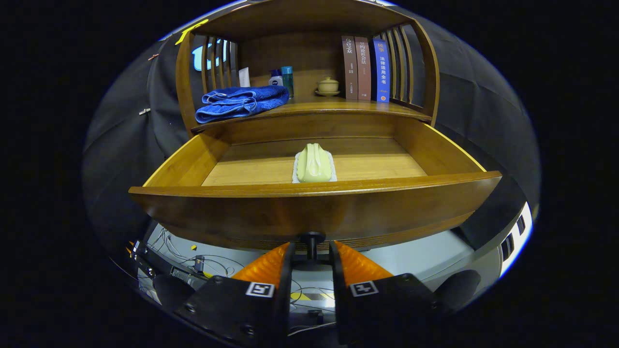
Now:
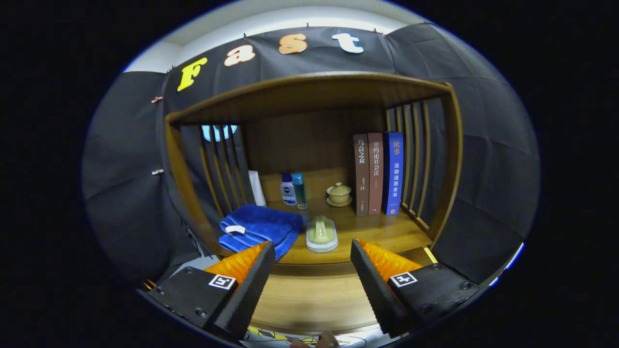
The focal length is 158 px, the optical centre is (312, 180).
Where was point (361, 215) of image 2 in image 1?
[351, 98]
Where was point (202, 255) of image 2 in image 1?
hidden
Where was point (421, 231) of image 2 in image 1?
[416, 111]
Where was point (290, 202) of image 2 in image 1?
hidden
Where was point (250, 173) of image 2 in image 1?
[241, 71]
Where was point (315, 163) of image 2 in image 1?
[304, 65]
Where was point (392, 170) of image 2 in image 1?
[378, 62]
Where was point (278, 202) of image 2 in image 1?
hidden
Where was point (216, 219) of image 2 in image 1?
hidden
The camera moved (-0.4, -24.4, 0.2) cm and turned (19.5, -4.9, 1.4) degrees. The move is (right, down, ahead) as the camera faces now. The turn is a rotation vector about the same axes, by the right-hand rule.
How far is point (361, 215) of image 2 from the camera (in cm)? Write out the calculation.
In image 1: (351, 98)
Lens distortion: too large to triangulate
Estimated depth ≈ 44.7 cm
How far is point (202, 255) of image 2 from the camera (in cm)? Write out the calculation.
In image 1: hidden, so can't triangulate
Estimated depth ≈ 110.0 cm
